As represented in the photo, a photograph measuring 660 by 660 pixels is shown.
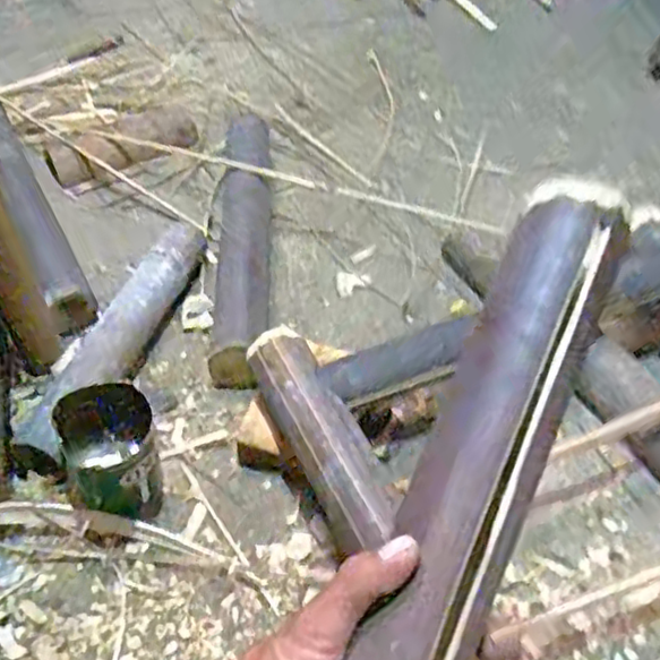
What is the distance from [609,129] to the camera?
4.763ft

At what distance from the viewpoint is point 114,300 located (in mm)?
933

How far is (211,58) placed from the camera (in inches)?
58.01

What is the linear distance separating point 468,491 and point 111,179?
0.940 metres

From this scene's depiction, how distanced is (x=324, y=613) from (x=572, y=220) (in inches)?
9.35

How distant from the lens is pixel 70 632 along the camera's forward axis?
0.658 meters

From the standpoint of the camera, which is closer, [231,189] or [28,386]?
[28,386]

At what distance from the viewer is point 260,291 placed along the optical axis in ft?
3.298

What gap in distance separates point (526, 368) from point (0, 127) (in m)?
1.060

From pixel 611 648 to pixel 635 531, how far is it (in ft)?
0.453

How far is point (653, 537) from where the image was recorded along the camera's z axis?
781 millimetres

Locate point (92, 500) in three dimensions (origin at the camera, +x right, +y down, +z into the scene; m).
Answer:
(-0.239, 0.171, 0.724)

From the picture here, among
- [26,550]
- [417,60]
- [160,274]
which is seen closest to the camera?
[26,550]

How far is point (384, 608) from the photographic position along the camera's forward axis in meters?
0.349

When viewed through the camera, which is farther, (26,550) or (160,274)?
(160,274)

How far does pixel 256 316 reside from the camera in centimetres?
97.7

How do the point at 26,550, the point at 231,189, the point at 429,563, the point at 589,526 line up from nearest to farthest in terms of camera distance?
1. the point at 429,563
2. the point at 26,550
3. the point at 589,526
4. the point at 231,189

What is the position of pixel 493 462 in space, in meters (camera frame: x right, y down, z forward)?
(0.077, 0.065, 0.371)

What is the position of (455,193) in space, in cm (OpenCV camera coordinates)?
(17.8, -19.5, 119.6)

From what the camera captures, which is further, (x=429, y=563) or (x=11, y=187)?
(x=11, y=187)

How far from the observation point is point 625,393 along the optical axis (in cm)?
83.2

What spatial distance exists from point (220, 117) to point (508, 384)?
995mm

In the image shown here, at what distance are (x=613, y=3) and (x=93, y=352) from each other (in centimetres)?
112.6
